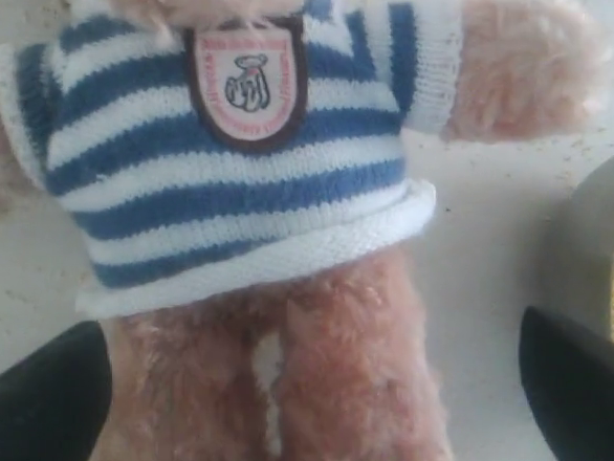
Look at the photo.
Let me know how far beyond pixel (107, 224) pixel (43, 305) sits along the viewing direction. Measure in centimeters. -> 6.3 cm.
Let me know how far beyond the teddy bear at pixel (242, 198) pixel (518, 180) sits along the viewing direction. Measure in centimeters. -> 12.7 cm.
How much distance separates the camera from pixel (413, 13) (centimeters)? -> 15.3 cm.
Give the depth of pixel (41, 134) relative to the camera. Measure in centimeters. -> 15.0 cm.
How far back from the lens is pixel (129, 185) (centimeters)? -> 13.9 cm.
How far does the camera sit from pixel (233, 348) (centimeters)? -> 14.8 cm.
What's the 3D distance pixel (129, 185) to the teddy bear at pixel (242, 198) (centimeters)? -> 3.0 cm.
